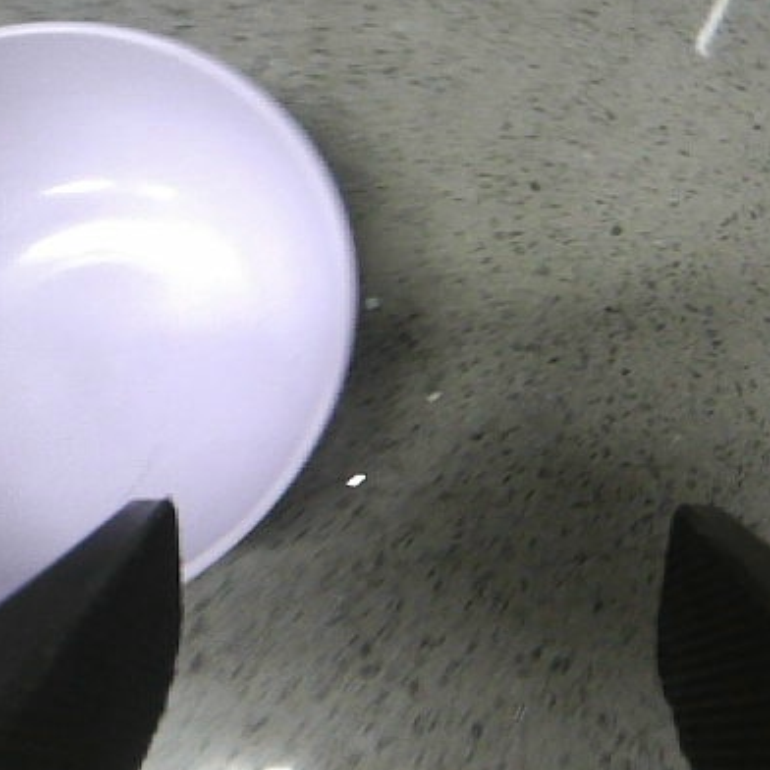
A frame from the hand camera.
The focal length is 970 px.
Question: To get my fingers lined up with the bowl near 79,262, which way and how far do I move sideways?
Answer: left: 9.2 cm

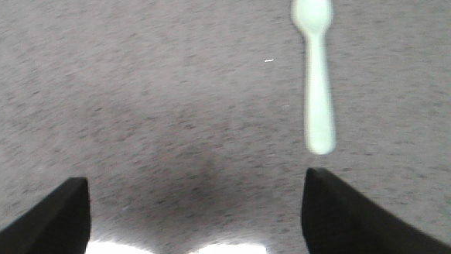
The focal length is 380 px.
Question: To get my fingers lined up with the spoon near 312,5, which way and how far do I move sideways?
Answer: right: 11.0 cm

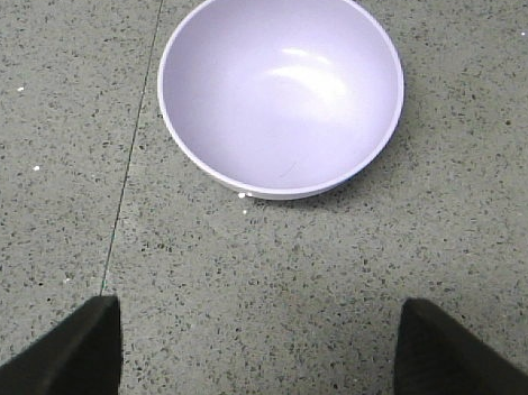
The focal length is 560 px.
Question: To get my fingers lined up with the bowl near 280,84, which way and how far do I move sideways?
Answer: right: 1.3 cm

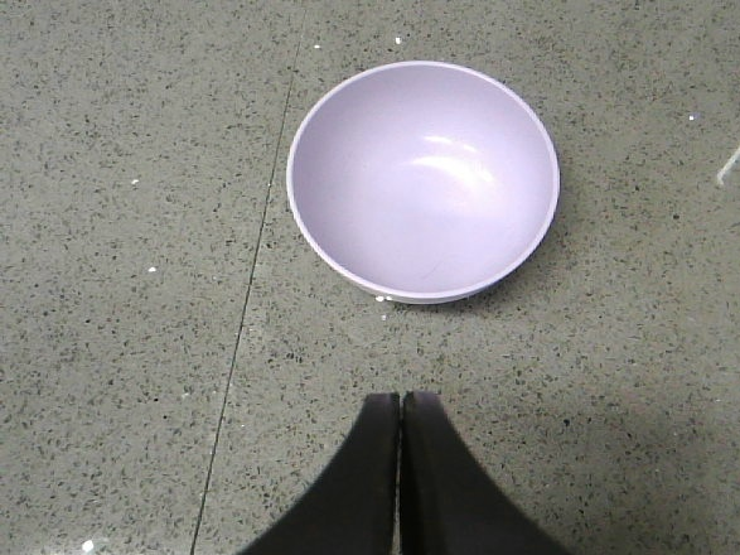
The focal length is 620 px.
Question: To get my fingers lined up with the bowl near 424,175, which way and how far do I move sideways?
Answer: right: 1.5 cm

